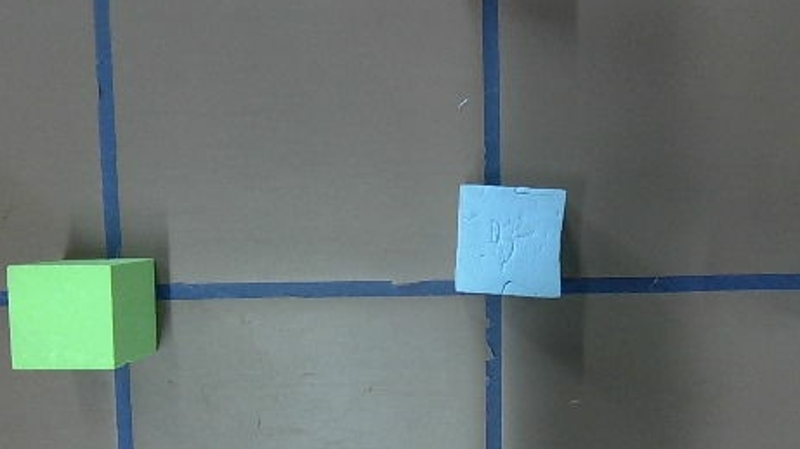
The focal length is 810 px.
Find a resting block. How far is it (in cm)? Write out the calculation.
Location: (82, 312)
Edge pixels: (80, 260), (84, 367)
Size in the image = sqrt((84 - 80)**2 + (367 - 260)**2) = 107 px
Real size ~ 6.0 cm
Depth = focal length * real size / size in the image = 810 * 6.0 / 107 = 45.4 cm
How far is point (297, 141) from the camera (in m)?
0.499
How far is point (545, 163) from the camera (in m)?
0.495
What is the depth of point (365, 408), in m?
0.518
